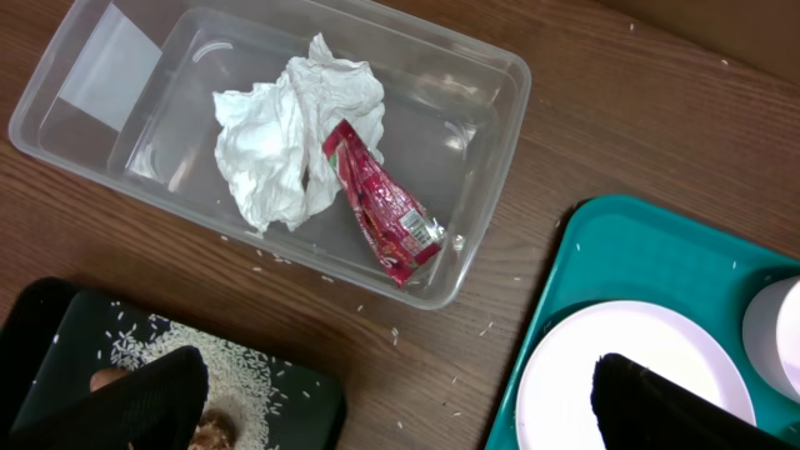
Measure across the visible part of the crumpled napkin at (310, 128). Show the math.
Real size ~ 16.0 cm
Edge pixels: (223, 178), (383, 88)
Apparent size = sqrt((383 - 223)**2 + (178 - 88)**2) = 184 px
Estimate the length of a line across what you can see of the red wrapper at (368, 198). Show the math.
Real size ~ 13.0 cm
Edge pixels: (323, 146), (425, 263)
Apparent size = sqrt((425 - 323)**2 + (263 - 146)**2) = 155 px
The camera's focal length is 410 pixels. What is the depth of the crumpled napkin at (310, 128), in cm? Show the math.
Distance from the camera = focal length * real size / apparent size = 410 * 16.0 / 184 = 35.7 cm
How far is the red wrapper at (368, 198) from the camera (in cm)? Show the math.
Distance from the camera = focal length * real size / apparent size = 410 * 13.0 / 155 = 34.4 cm
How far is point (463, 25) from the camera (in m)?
0.403
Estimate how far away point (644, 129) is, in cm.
38.5
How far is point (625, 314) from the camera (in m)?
0.342
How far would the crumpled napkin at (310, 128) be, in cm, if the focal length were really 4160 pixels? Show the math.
Distance from the camera = focal length * real size / apparent size = 4160 * 16.0 / 184 = 361.7 cm
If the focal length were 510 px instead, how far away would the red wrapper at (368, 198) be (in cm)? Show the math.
Distance from the camera = focal length * real size / apparent size = 510 * 13.0 / 155 = 42.8 cm
